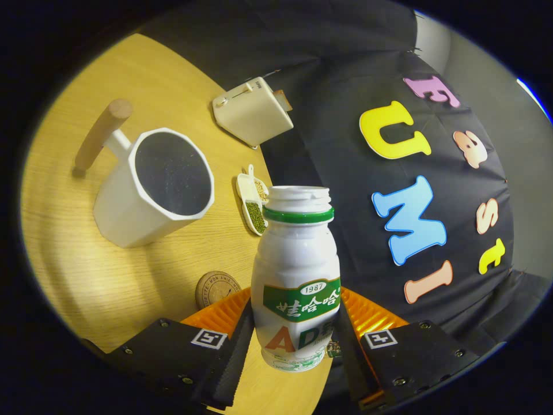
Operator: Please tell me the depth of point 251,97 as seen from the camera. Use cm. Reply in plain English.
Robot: Point 251,97 sits 39.5 centimetres from the camera.
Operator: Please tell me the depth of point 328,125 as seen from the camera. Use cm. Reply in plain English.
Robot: Point 328,125 sits 73.4 centimetres from the camera.
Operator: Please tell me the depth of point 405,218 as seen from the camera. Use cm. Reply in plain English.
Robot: Point 405,218 sits 63.0 centimetres from the camera.
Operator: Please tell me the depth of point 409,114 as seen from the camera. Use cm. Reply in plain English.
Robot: Point 409,114 sits 62.5 centimetres from the camera.
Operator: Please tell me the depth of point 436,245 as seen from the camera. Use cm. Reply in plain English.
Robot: Point 436,245 sits 57.8 centimetres from the camera.
